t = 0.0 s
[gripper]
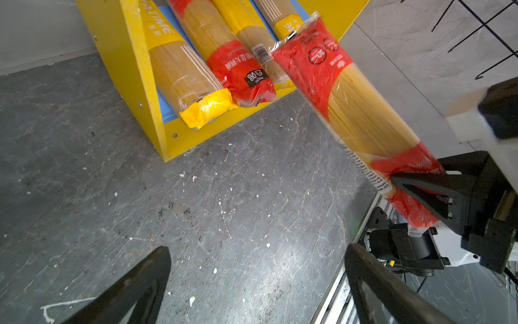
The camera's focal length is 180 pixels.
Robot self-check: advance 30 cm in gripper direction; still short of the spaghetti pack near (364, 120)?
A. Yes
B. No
B.

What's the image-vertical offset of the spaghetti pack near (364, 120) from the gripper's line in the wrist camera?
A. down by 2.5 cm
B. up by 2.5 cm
B.

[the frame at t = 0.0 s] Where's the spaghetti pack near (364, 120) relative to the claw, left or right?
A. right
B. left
A.

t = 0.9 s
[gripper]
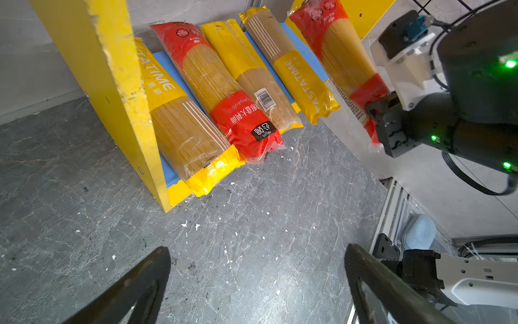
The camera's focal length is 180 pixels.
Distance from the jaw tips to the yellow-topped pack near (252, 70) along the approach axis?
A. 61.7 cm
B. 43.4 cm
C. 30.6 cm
C.

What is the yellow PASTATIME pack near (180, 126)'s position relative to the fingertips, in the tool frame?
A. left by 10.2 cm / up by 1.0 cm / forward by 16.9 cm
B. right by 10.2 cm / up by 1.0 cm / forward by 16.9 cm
A.

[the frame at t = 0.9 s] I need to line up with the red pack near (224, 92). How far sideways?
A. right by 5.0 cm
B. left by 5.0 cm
B.

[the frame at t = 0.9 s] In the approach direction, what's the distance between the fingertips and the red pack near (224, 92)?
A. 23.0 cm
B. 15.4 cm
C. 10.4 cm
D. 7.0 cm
A.

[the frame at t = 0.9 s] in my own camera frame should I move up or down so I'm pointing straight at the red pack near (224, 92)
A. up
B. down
A.

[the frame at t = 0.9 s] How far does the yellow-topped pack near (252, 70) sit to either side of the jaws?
Left by 0.7 cm

